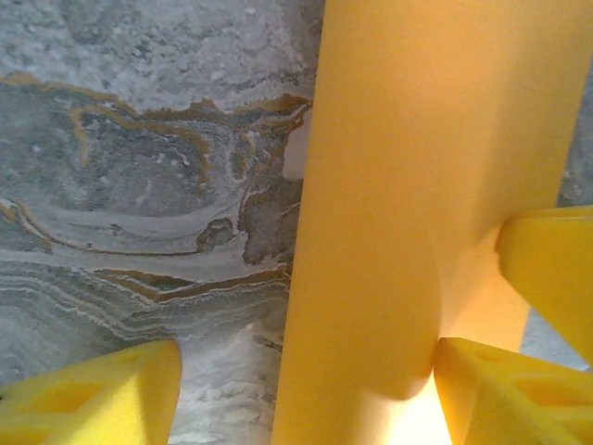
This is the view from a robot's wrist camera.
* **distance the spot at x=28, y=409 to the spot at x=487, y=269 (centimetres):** 10.8
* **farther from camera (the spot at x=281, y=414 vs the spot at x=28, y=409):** spot at x=281, y=414
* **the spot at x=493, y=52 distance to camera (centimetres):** 8.8
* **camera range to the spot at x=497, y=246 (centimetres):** 10.1
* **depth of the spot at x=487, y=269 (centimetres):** 10.1
